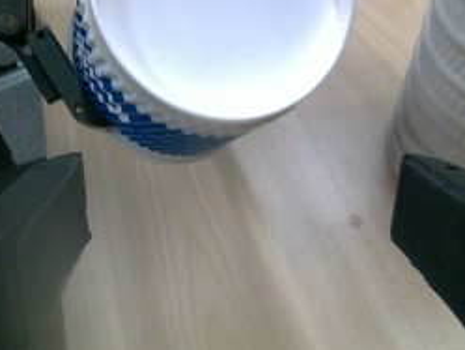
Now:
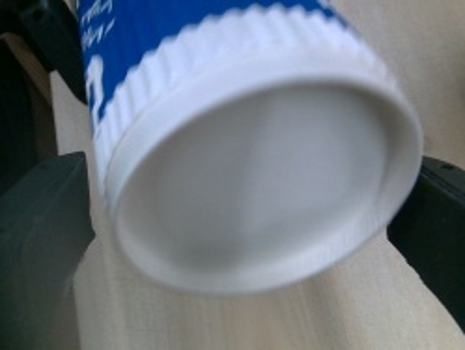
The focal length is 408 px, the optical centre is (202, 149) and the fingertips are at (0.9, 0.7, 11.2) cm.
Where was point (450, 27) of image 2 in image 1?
[357, 132]
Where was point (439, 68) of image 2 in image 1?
[355, 161]
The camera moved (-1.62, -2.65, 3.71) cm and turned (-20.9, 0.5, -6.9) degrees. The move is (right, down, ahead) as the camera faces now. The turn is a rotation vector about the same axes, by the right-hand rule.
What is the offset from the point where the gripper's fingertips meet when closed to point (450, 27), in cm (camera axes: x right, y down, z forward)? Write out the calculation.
In image 1: (357, 132)
Lens distortion: small
With the camera's turn undone = (357, 132) rotated by (20.9, -0.5, 6.9) degrees = (375, -5)
Shift in x = 375 - 450 = -75 px
Pixels from centre = 375 - 202 = 173 px
Depth = (focal length × move right - pixels from centre × move ahead) / shift = (408 × (-1.62) - 173 × 3.71) / (-75) = (-660.96 - 641.83) / (-75) = -1302.79 / (-75) = 17.4 cm
Right of the camera = (x - centre x) × depth / focal length = (450 - 202) × 17.4 / 408 = 10.6 cm
Down from the camera = (y - centre y) × depth / focal length = (27 - 149) × 17.4 / 408 = -5.2 cm
Offset = (right, down, depth) - fingertips = (10.6, -5.2, 17.4) - (0.9, 0.7, 11.2) = (9.7, -5.9, 6.2) cm
If I closed now, would that point be between the fingertips? no
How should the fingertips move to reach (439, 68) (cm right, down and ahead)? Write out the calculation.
In image 1: (355, 161)
Lens distortion: small
With the camera's turn undone = (355, 161) rotated by (20.9, -0.5, 6.9) degrees = (365, 27)
Shift in x = 365 - 439 = -74 px
Pixels from centre = 365 - 202 = 163 px
Depth = (focal length × move right - pixels from centre × move ahead) / shift = (408 × (-1.62) - 163 × 3.71) / (-74) = (-660.96 - 604.73) / (-74) = -1265.69 / (-74) = 17.1 cm
Right of the camera = (x - centre x) × depth / focal length = (439 - 202) × 17.1 / 408 = 9.9 cm
Down from the camera = (y - centre y) × depth / focal length = (68 - 149) × 17.1 / 408 = -3.4 cm
Offset = (right, down, depth) - fingertips = (9.9, -3.4, 17.1) - (0.9, 0.7, 11.2) = (9.0, -4.1, 5.9) cm
If I closed now, would that point be between the fingertips? no
